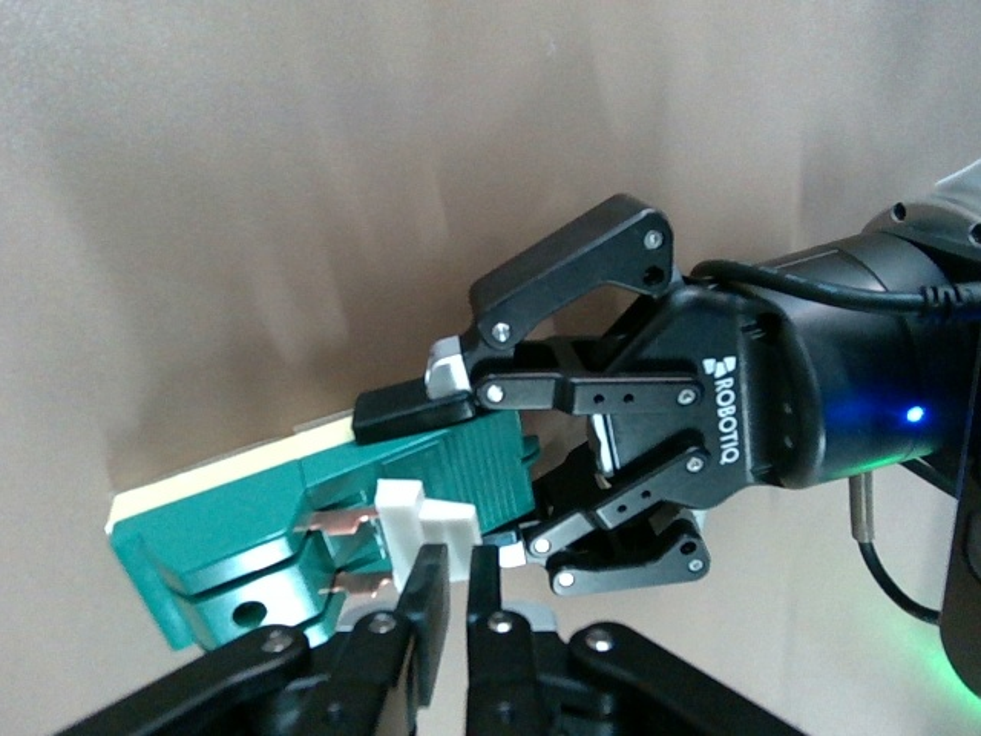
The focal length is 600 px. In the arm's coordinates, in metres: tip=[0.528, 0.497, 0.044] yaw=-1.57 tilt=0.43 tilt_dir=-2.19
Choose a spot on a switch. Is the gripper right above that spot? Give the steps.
Switch: pixel (230, 537)
Going straight down, the gripper lands at: (450, 576)
Offset right in the picture ≈ -0.055 m
Offset up in the picture ≈ 0.021 m
Picture right, in the arm's axes = (cos(yaw), sin(yaw)) = (cos(-1.57), sin(-1.57)) = (0.001, -1.000)
Picture up, in the arm's axes = (-sin(yaw), cos(yaw)) = (1.000, 0.001)
Move = offset right × picture right + offset up × picture up = -0.055 × (0.001, -1.000) + 0.021 × (1.000, 0.001) = (0.021, 0.055) m
New position = tip + move = (0.528, 0.497) + (0.021, 0.055) = (0.549, 0.552) m
Distance to move = √(0.021² + 0.055²) = 0.059 m
Lined up (within 0.02 m)? 0.059 ≥ 0.02, so no
